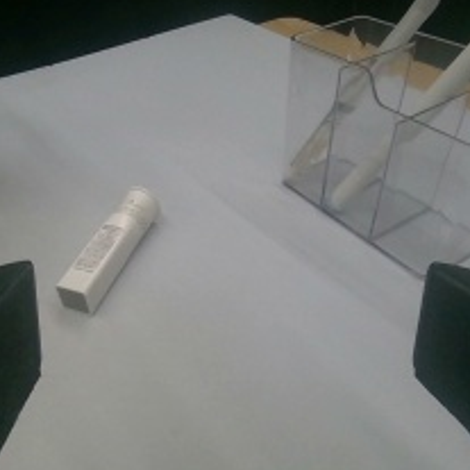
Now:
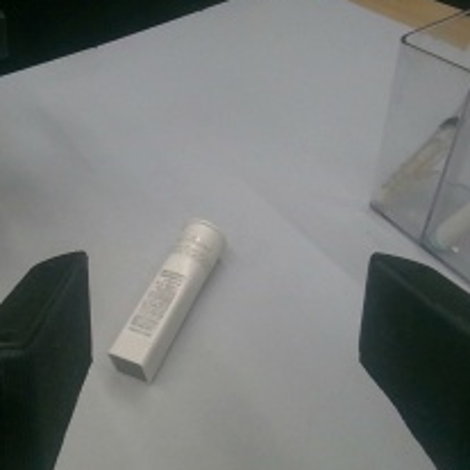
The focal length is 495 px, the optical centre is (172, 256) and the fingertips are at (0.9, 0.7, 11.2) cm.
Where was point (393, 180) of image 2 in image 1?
[297, 159]
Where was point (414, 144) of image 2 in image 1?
[309, 129]
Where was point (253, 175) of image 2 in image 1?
[186, 162]
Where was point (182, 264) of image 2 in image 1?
[121, 220]
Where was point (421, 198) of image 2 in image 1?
[317, 172]
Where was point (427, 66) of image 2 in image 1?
[312, 59]
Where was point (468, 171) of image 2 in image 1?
[348, 147]
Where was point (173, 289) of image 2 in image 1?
[113, 238]
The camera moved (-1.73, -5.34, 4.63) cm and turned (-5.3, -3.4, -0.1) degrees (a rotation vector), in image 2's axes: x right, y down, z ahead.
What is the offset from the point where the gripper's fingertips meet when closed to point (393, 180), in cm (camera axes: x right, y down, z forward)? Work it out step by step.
Match in image 1: (297, 159)
Lens distortion: small
Corrected for the turn = (297, 159) rotated by (5.3, 3.4, 0.1) degrees = (332, 109)
Parallax in y = 109 - 180 = -71 px
Pixels from centre = 109 - 256 = -147 px
Depth = (focal length * move down - pixels from centre * move ahead) / parallax = (495 * (-5.34) - (-147) * 4.63) / (-71) = (-2643.3 - (-680.61)) / (-71) = -1962.69 / (-71) = 27.6 cm
Right of the camera = (x - centre x) * depth / focal length = (393 - 172) * 27.6 / 495 = 12.3 cm
Down from the camera = (y - centre y) * depth / focal length = (180 - 256) * 27.6 / 495 = -4.2 cm
From the fingertips = (right, down, depth) - fingertips = (12.3, -4.2, 27.6) - (0.9, 0.7, 11.2) = (11.4, -4.9, 16.4) cm
Between the fingers? no
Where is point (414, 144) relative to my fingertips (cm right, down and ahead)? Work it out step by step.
Match in image 1: (309, 129)
Lens distortion: small
Corrected for the turn = (309, 129) rotated by (5.3, 3.4, 0.1) degrees = (346, 76)
Parallax in x = 346 - 414 = -68 px
Pixels from centre = 346 - 172 = 174 px
Depth = (focal length * move right - pixels from centre * move ahead) / parallax = (495 * (-1.73) - 174 * 4.63) / (-68) = (-856.35 - 805.62) / (-68) = -1661.97 / (-68) = 24.4 cm
Right of the camera = (x - centre x) * depth / focal length = (414 - 172) * 24.4 / 495 = 11.9 cm
Down from the camera = (y - centre y) * depth / focal length = (144 - 256) * 24.4 / 495 = -5.5 cm
From the fingertips = (right, down, depth) - fingertips = (11.9, -5.5, 24.4) - (0.9, 0.7, 11.2) = (11.0, -6.2, 13.2) cm
Between the fingers? no
